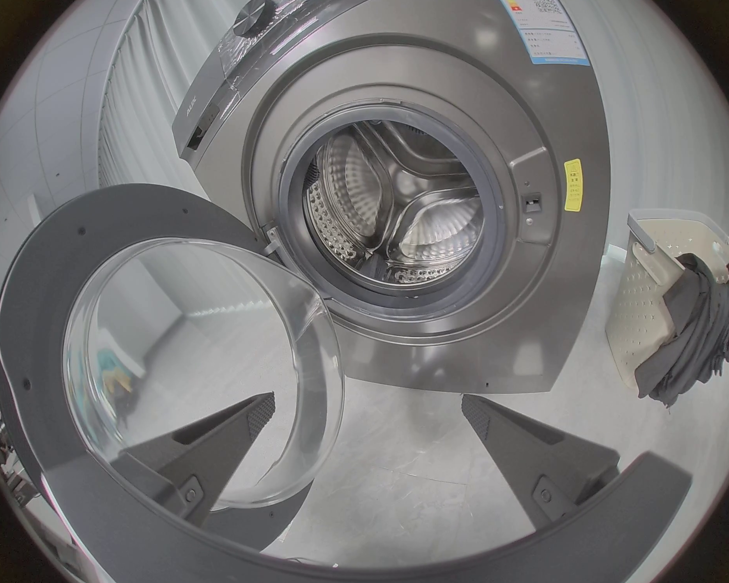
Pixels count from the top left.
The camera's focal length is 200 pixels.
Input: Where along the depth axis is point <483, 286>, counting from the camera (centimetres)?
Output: ~25.8 cm
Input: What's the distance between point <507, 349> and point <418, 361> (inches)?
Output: ~7.5 in
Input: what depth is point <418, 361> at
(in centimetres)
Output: ~43.1 cm
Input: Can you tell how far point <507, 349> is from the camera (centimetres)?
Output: ~31.0 cm
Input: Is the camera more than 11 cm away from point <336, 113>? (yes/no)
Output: yes
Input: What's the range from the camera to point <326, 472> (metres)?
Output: ~0.440 m
